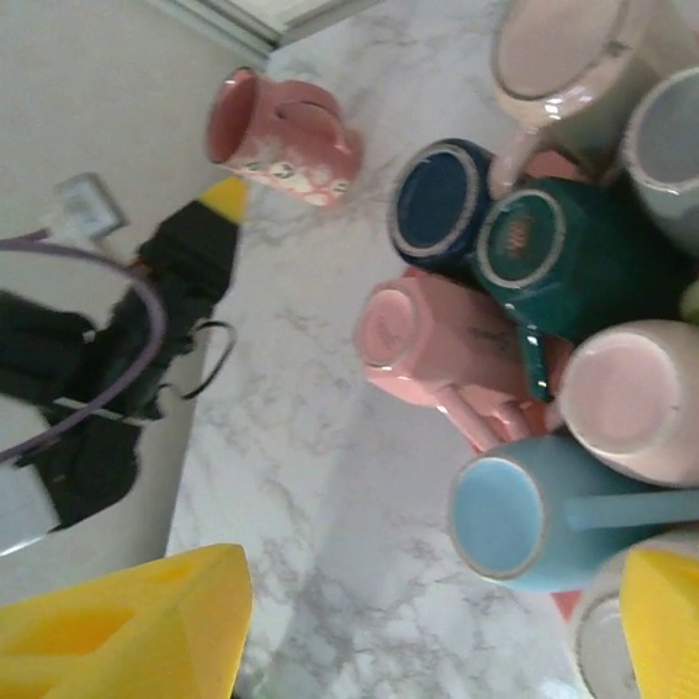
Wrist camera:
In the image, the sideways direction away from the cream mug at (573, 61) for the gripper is left.
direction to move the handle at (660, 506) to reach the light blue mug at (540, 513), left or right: left
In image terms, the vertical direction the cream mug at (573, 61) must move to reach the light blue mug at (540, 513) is down.
